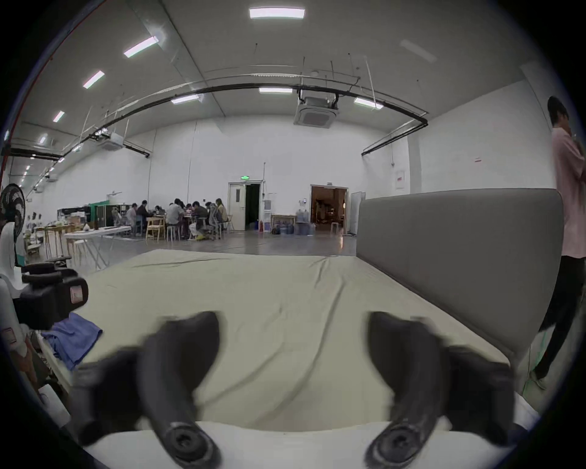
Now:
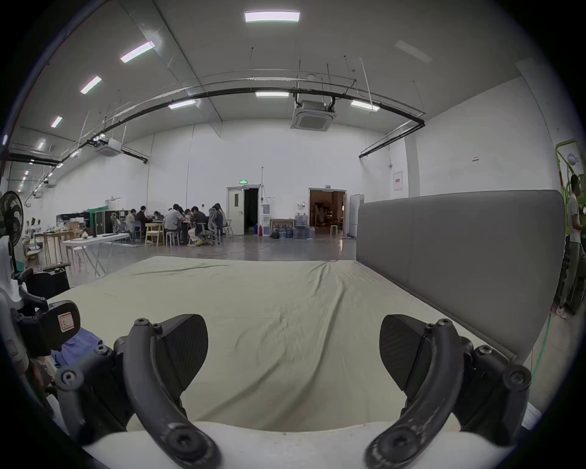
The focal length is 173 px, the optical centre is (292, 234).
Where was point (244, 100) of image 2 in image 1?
[247, 96]
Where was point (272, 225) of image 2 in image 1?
[273, 221]
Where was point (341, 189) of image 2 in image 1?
[342, 187]
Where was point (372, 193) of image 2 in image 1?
[374, 190]
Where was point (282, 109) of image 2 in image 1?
[285, 105]
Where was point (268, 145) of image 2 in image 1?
[270, 141]
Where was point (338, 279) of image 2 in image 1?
[337, 274]
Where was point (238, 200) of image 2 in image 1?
[240, 195]
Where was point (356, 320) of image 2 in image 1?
[355, 314]
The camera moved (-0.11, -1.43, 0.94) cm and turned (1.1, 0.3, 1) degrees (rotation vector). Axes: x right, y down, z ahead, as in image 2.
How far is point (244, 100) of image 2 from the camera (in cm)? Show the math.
Same point in image 1: (247, 96)
Lens distortion: too large to triangulate
Depth by eye ~ 518.3 cm
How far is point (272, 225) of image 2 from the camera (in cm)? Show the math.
Same point in image 1: (273, 221)
Lens distortion: small
Corrected for the turn = (273, 221) rotated by (-1.1, -0.3, -1) degrees = (272, 225)
Parallax in x = 272 - 272 = 0 px, too small to triangulate
Depth by eye ~ 675.6 cm
